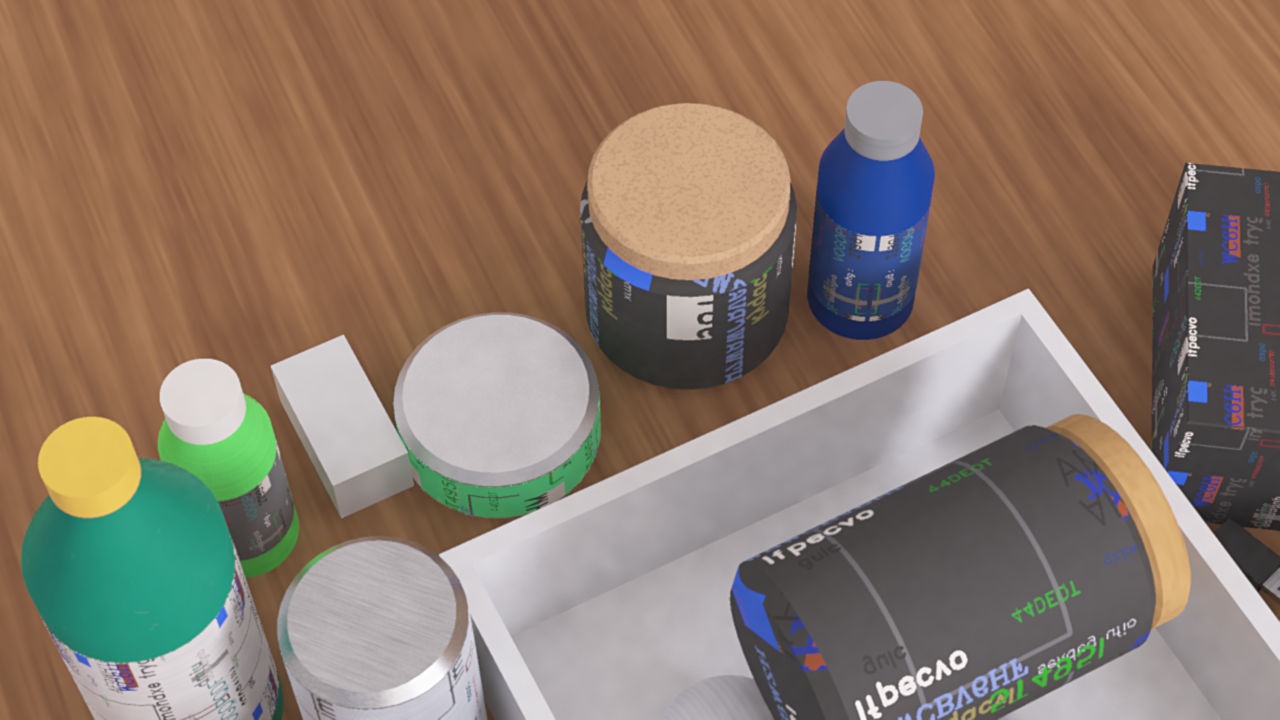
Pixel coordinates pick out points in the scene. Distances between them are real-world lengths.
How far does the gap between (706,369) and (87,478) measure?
0.309 metres

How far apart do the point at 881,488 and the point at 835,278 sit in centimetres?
9.1

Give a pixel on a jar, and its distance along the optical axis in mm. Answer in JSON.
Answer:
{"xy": [967, 584], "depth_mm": 743}

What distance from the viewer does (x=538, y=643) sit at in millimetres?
881

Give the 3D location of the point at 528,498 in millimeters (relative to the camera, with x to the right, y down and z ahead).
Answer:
(-46, 57, 901)

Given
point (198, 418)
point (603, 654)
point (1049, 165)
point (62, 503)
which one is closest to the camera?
point (62, 503)

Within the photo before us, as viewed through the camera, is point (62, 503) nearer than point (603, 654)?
Yes

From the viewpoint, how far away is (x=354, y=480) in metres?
0.898

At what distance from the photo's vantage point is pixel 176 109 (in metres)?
1.037

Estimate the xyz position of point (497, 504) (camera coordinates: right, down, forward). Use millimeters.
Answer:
(-58, 59, 901)

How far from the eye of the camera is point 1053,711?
86.2 centimetres

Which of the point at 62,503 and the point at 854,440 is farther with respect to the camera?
the point at 854,440

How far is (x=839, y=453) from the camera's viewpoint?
0.897 meters

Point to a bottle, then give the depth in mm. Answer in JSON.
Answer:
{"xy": [871, 215], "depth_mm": 888}

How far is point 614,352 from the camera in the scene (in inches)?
37.08

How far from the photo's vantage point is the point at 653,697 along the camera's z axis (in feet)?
2.845

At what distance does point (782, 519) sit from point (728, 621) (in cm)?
5.2

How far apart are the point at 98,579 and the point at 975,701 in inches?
11.68

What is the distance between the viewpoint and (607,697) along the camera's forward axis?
2.846ft
